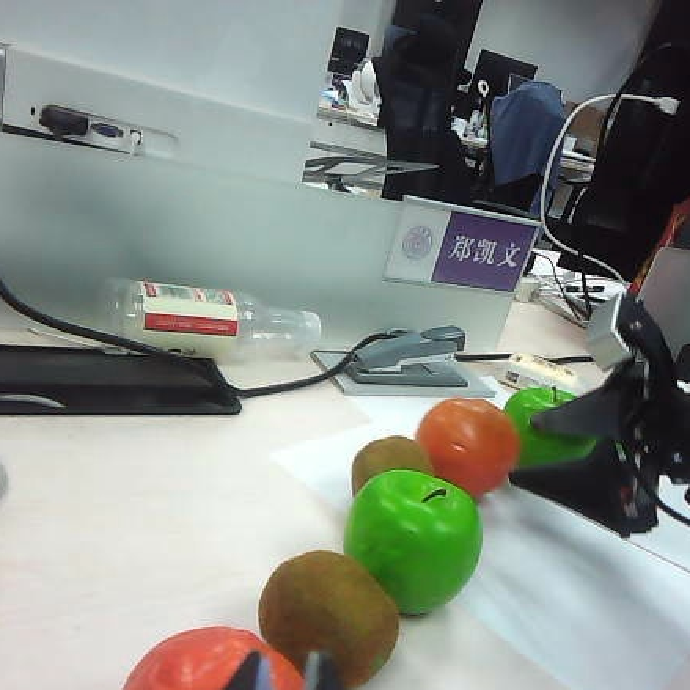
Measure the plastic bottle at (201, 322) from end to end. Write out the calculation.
Actual span ≈ 19.9 cm
Opposite edges: (109, 312), (320, 335)
Span in the image = √((320 − 109)² + (335 − 312)²) = 212 px
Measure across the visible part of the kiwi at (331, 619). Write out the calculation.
Actual span ≈ 6.9 cm
Opposite edges: (276, 569), (382, 664)
Span in the image = √((382 − 276)² + (664 − 569)²) = 142 px
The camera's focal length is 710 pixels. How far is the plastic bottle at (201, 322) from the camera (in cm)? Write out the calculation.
Distance = focal length × actual span / span in the image = 710 × 19.9 / 212 = 66.6 cm
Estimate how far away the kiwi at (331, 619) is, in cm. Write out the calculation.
Distance = focal length × actual span / span in the image = 710 × 6.9 / 142 = 34.5 cm
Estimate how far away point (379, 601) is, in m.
0.35
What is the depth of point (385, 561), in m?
0.39
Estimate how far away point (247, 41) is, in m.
0.73
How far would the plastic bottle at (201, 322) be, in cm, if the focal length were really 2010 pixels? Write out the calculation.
Distance = focal length × actual span / span in the image = 2010 × 19.9 / 212 = 188.7 cm
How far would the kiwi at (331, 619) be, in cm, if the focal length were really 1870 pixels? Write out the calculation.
Distance = focal length × actual span / span in the image = 1870 × 6.9 / 142 = 90.9 cm
